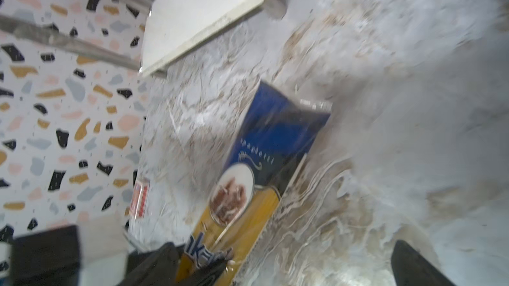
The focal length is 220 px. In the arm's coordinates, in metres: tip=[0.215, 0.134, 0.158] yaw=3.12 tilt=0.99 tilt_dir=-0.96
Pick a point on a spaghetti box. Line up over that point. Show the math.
Spaghetti box: pixel (46, 252)
Going straight down, the gripper lands at: (390, 220)
Offset right in the image ≈ -0.098 m
Offset up in the image ≈ -0.002 m
Image right, in the arm's axes = (cos(yaw), sin(yaw)) = (cos(3.12), sin(3.12)) = (-1.000, 0.022)
Image up, in the arm's axes = (-sin(yaw), cos(yaw)) = (-0.022, -1.000)
Move = offset right * image right + offset up * image up = -0.098 * (-1.000, 0.022) + (-0.002) * (-0.022, -1.000) = (0.098, 0.000) m
Target = tip + move = (0.215, 0.134) + (0.098, 0.000) = (0.313, 0.134) m
Distance to move = sqrt(0.098^2 + 0.000^2) = 0.098 m
Lined up before the move (within 0.02 m)? 0.098 >= 0.02, so no
